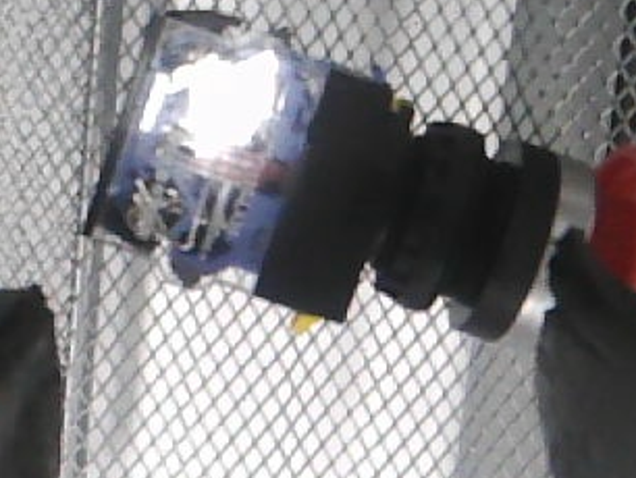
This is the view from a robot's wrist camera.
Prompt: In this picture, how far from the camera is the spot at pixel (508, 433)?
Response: About 27.3 centimeters.

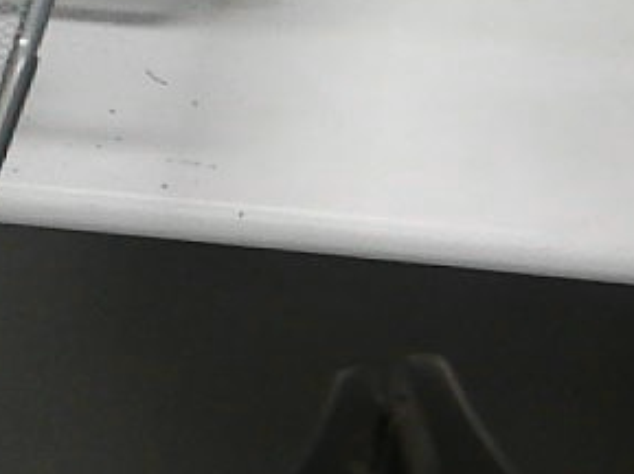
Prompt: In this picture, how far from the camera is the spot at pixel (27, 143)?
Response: About 42.4 centimeters.

